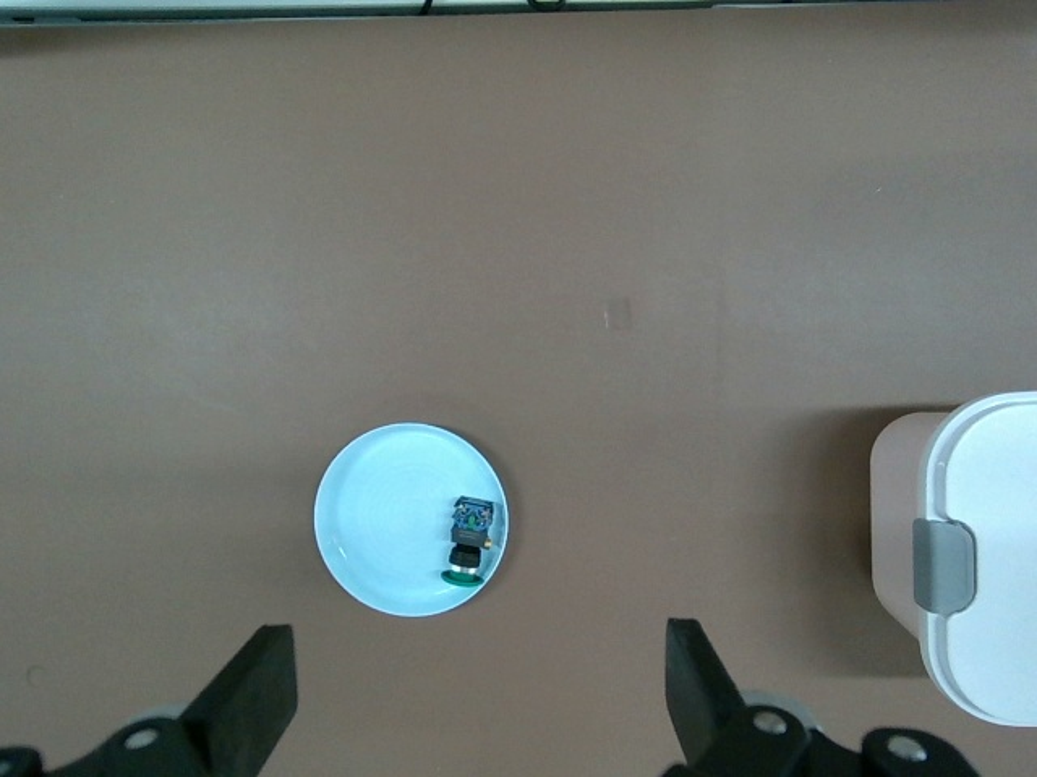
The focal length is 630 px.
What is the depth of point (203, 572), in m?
0.620
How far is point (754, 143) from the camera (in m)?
0.580
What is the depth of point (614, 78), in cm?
58.4
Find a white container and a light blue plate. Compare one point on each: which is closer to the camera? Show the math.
White container: pixel (951, 570), depth ≈ 43.7 cm
Light blue plate: pixel (391, 489), depth ≈ 60.6 cm
Depths: 43.7 < 60.6
Closer to the camera: white container
